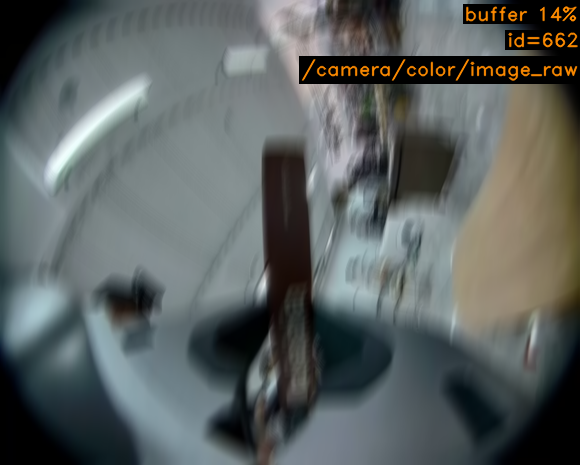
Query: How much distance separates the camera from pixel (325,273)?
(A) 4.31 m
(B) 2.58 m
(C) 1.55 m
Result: A
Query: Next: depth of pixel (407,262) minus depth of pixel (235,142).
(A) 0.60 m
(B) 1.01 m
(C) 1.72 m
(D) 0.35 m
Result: D
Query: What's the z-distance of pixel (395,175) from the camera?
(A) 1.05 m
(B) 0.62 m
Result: A
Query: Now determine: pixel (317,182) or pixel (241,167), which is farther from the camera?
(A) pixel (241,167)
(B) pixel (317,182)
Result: B
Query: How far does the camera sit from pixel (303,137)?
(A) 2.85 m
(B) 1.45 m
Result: A
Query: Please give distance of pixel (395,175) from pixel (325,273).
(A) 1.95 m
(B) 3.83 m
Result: B
